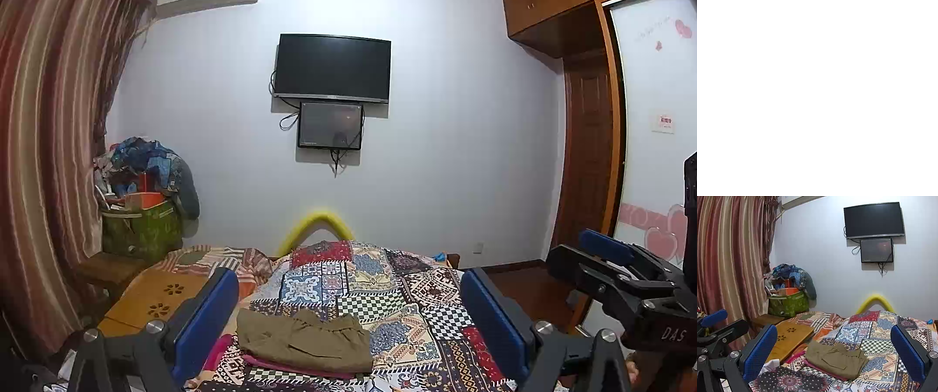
Nearer to camera: the spot at pixel (784,236), or the spot at pixel (866,210)? Answer in a sentence. In the comparison between the spot at pixel (784,236) and the spot at pixel (866,210), the closer to the camera is the spot at pixel (866,210).
What is the depth value of the spot at pixel (727,277) (m)? Answer in a sentence. Along the camera's viewing axis, the spot at pixel (727,277) is 1.47 m out.
Which sits further from the lens, the spot at pixel (771,264) or the spot at pixel (845,301)? Answer in a sentence. Comparing the spot at pixel (771,264) and the spot at pixel (845,301), the more distant object is the spot at pixel (771,264).
Which object, the spot at pixel (843,197) or the spot at pixel (880,318), has more distance to the camera? Answer in a sentence. In this photo, of the spot at pixel (843,197) and the spot at pixel (880,318), the more distant one is the spot at pixel (843,197).
Distance from the spot at pixel (727,277) to the spot at pixel (845,301) (m)? Answer in a sentence. The 3D distance between the spot at pixel (845,301) and the spot at pixel (727,277) comes to 1.65 m.
Report the point-to-point distance between the spot at pixel (843,197) and the spot at pixel (771,264). Use m. Answer in a sentence. In the real scene, the spot at pixel (843,197) and the spot at pixel (771,264) are separated by 1.63 m, point to point.
